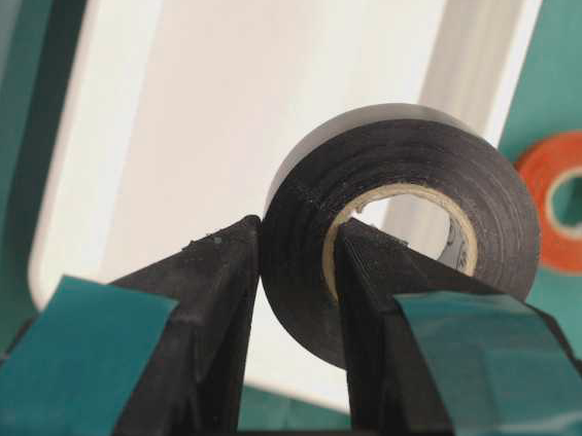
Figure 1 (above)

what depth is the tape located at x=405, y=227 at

36.8 cm

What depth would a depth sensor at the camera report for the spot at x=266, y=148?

37.4 cm

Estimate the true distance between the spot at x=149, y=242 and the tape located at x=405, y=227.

14.8 cm

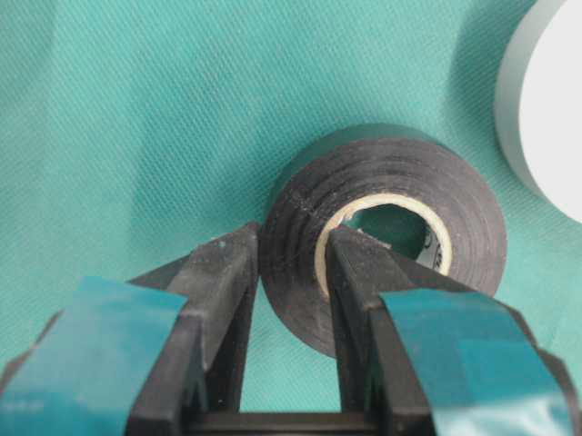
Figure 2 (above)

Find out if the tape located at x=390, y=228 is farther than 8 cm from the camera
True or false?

True

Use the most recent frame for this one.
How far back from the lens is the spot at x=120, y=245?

17.9 cm

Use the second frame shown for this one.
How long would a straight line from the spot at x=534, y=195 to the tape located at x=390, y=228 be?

4.8 cm

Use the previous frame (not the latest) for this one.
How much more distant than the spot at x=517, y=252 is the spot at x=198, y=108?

22.6 cm

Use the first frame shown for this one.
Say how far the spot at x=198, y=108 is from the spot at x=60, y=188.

8.9 cm

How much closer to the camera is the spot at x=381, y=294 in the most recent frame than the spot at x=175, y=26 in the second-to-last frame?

27.1 cm

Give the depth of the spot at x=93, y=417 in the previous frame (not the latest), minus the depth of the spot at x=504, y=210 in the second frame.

-11.7 cm

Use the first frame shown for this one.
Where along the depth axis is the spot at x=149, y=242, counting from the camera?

38.3 cm

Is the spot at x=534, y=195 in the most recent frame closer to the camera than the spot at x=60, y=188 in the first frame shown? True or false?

True

